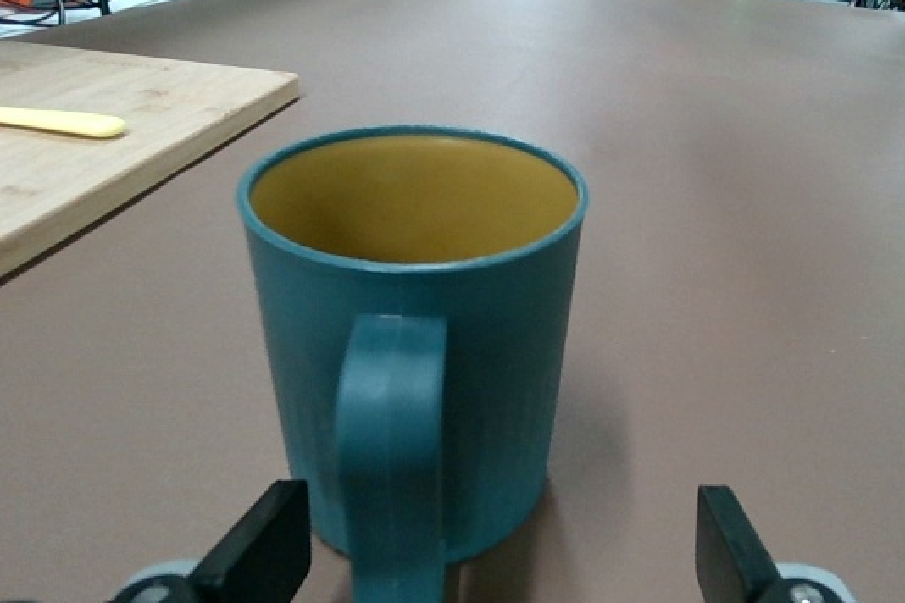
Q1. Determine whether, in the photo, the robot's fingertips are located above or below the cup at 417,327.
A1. below

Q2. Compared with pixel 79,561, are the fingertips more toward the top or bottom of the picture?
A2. top

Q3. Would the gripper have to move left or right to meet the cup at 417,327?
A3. left

